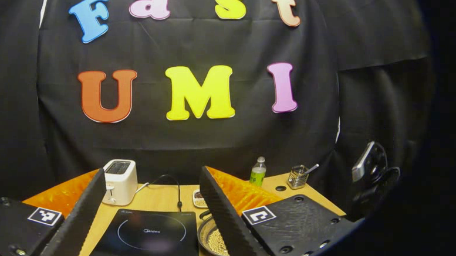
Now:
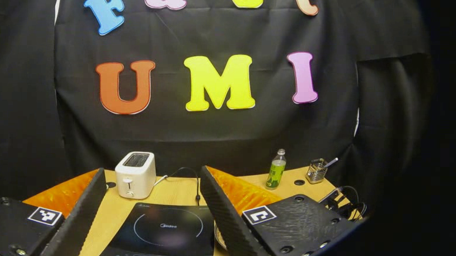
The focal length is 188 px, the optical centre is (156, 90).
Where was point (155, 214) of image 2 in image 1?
[138, 219]
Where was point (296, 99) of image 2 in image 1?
[275, 108]
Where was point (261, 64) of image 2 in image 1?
[241, 74]
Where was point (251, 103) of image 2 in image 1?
[231, 113]
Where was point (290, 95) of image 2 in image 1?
[269, 104]
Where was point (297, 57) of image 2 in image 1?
[277, 68]
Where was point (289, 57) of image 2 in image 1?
[269, 67]
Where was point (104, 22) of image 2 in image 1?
[88, 30]
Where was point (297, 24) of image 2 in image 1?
[278, 35]
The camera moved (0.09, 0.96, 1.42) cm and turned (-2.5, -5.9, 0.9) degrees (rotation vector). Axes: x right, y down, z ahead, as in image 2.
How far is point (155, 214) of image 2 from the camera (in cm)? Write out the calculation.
In image 1: (138, 219)
Lens distortion: too large to triangulate
Depth ~ 45.7 cm
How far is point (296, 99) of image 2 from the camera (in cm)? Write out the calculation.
In image 1: (275, 108)
Lens distortion: too large to triangulate
Depth ~ 74.6 cm
